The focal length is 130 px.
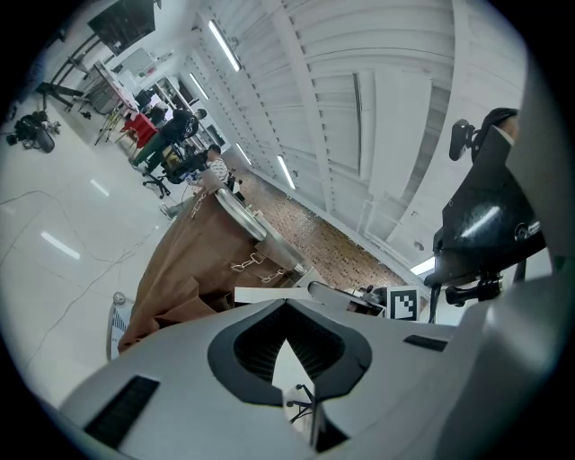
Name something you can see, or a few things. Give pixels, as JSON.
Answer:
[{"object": "bag", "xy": [181, 260]}]

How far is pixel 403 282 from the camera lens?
2335 mm
